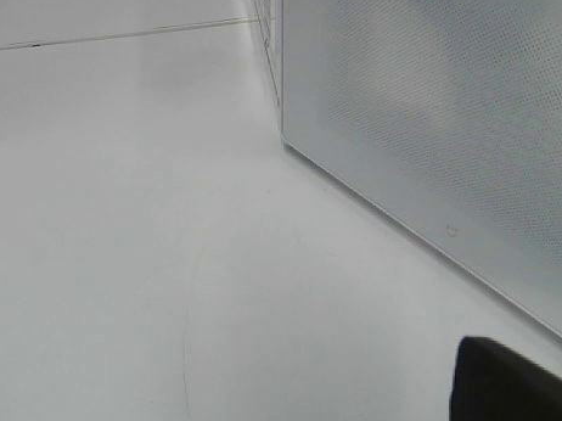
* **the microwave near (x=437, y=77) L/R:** Right
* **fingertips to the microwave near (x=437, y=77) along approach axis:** 268 millimeters
